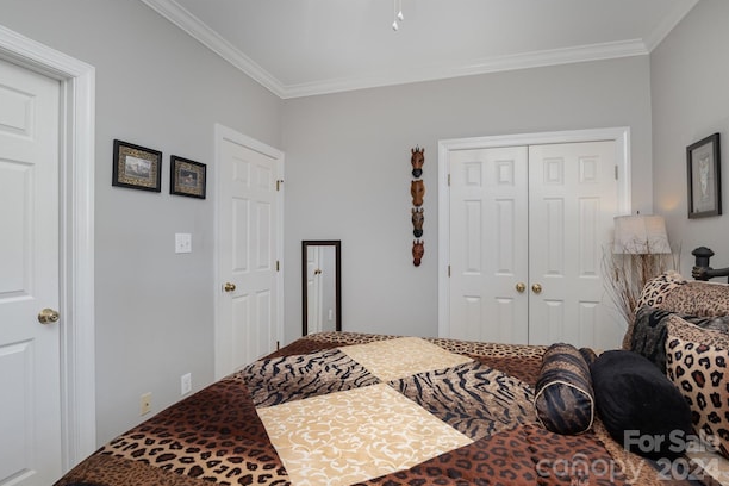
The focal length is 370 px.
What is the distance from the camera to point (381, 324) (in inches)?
130

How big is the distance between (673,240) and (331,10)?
8.82 feet

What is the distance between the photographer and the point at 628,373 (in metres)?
0.96

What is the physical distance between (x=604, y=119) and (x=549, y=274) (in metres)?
1.24

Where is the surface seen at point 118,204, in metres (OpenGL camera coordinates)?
(-1.31, 0.21, -1.96)

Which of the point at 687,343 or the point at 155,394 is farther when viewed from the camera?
the point at 155,394

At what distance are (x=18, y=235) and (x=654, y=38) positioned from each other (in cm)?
390

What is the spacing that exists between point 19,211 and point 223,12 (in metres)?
1.62

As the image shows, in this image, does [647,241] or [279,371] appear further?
[647,241]

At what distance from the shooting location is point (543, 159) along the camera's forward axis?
2.91 meters

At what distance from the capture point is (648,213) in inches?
106

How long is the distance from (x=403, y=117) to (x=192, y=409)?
2.77m

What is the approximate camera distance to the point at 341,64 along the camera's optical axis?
3.05m

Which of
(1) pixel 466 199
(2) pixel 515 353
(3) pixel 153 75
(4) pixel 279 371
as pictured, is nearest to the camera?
(4) pixel 279 371

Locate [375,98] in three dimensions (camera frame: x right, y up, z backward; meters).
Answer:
(0.10, 1.29, -3.30)

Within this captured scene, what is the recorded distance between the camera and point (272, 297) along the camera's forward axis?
3.38 metres

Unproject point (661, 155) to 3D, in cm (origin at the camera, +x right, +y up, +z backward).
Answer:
(207, 61, -257)

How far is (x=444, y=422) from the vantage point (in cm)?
107

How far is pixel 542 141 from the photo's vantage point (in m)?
2.88

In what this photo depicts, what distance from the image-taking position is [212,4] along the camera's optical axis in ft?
7.39

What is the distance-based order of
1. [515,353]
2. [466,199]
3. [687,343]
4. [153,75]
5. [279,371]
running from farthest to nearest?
[466,199] > [153,75] > [515,353] > [279,371] > [687,343]

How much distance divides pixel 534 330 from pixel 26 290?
3.17m

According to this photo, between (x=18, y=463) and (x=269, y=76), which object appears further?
(x=269, y=76)
